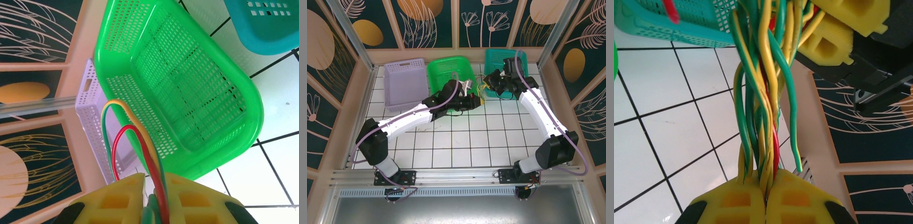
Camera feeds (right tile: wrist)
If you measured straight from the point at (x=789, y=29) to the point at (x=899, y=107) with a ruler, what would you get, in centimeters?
The distance is about 54cm.
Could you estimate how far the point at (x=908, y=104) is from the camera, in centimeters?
About 46cm.
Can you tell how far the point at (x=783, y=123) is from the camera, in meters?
0.59m, roughly.
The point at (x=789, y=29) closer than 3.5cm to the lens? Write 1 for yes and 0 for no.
0
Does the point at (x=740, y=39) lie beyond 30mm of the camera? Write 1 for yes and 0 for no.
1
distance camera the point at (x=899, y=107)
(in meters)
0.48m or so.
